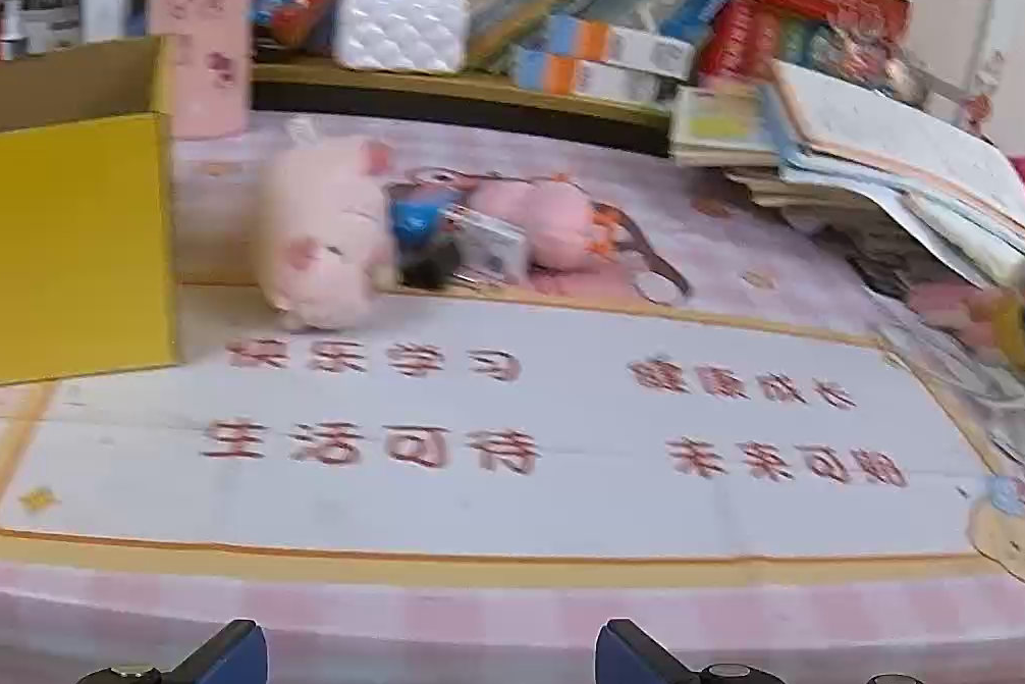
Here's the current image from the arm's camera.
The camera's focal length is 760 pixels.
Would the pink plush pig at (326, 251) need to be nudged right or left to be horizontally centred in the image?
right

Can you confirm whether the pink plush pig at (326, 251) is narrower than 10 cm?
yes

